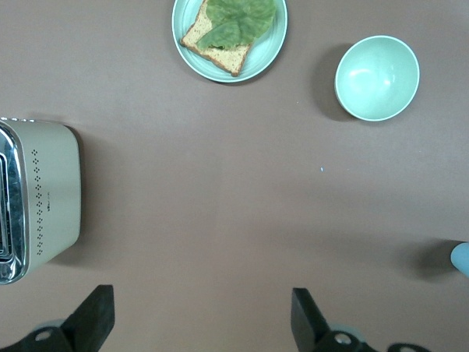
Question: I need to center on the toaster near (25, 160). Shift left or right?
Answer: left

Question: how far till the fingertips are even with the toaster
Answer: roughly 271 mm

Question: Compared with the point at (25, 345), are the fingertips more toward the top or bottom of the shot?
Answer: top

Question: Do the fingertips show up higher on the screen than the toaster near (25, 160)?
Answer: no

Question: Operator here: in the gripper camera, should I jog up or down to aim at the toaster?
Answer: up

